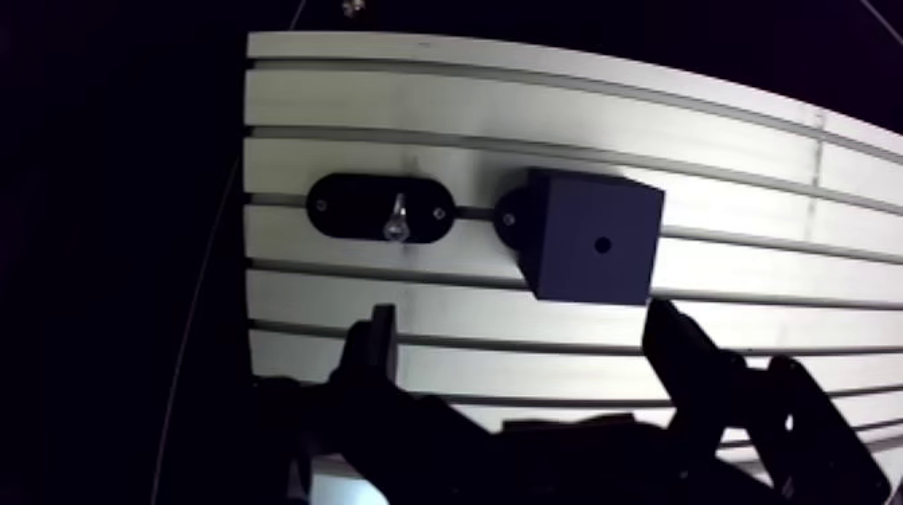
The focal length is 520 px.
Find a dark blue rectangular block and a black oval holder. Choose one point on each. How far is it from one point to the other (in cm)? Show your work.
Dark blue rectangular block: at (590, 239), depth: about 29.8 cm
Black oval holder: at (352, 208), depth: about 35.0 cm
Difference across the image: about 15.0 cm
Depth difference = 35.0 - 29.8 = 5.2 cm
Distance = sqrt(difference across the image^2 + depth difference^2) = sqrt(15.0^2 + 5.2^2) = 15.9 cm
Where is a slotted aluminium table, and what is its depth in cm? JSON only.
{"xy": [536, 82], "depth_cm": 34.9}
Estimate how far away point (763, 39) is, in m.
0.330
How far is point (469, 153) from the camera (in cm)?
35.6
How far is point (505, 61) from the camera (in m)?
0.339
